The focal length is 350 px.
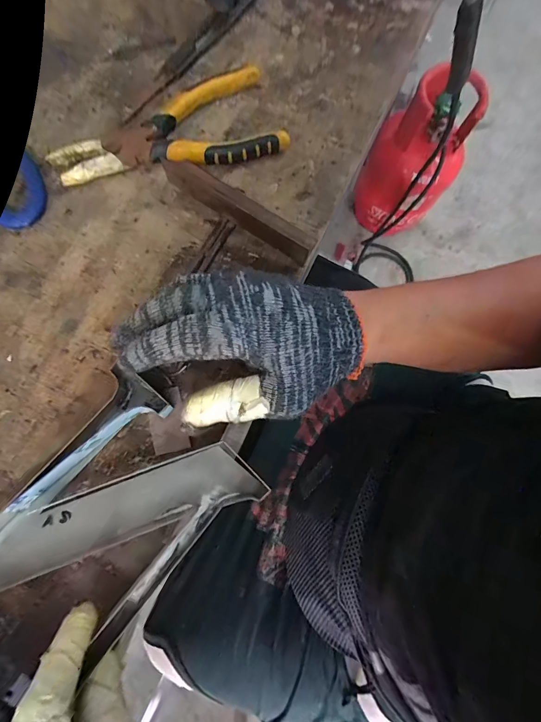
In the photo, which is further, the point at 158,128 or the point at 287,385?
the point at 158,128

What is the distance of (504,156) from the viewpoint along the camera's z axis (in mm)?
1178

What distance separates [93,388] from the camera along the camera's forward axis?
261 millimetres

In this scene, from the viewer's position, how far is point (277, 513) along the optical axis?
425mm

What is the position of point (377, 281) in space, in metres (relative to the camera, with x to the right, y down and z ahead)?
(0.338, -0.249, 1.114)

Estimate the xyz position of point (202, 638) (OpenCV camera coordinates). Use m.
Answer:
(-0.084, 0.343, 0.435)

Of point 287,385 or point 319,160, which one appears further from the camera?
point 319,160

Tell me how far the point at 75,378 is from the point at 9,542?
112mm

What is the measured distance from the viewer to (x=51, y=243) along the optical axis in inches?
10.98

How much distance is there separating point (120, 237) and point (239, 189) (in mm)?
104

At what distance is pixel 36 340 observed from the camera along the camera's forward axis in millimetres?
265

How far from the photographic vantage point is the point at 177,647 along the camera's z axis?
461 mm

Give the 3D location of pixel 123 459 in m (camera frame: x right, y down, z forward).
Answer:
(-0.105, 0.070, 0.253)

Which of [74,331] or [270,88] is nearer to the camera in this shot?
[74,331]

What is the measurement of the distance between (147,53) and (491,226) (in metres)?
1.25

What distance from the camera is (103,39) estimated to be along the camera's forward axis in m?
0.32

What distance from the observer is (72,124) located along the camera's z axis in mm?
300

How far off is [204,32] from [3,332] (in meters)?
0.31

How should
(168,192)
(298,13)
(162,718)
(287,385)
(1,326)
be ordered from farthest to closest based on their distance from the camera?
(162,718), (298,13), (168,192), (1,326), (287,385)

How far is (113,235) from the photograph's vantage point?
0.28 meters

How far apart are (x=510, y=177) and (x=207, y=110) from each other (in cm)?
130.0

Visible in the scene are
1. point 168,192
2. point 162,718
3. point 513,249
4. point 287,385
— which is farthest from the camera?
point 513,249

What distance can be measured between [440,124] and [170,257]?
845mm
